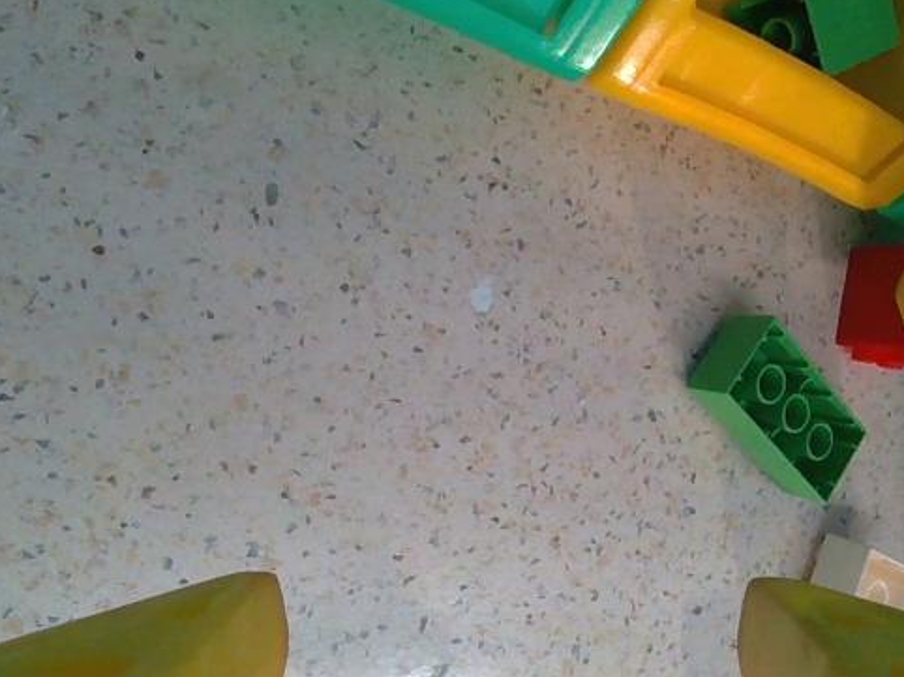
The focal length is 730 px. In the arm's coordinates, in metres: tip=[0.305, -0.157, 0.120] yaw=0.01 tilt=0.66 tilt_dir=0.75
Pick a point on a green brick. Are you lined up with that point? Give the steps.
Green brick: at (753, 377)
Where the gripper would land if lowered vertically: (302, 462)
Gap right in the picture ≈ 0.137 m
Gap up in the picture ≈ 0.018 m
Picture right, in the arm's axes = (cos(yaw), sin(yaw)) = (cos(0.01), sin(0.01)) = (1.000, 0.010)
Picture up, in the arm's axes = (-sin(yaw), cos(yaw)) = (-0.010, 1.000)
Move = gap right × picture right + gap up × picture up = 0.137 × (1.000, 0.010) + 0.018 × (-0.010, 1.000) = (0.137, 0.019) m
New position = tip + move = (0.305, -0.157) + (0.137, 0.019) = (0.442, -0.138) m
Length of the move = √(0.137² + 0.019²) = 0.138 m
Lined up (within 0.02 m)? 0.138 ≥ 0.02, so no
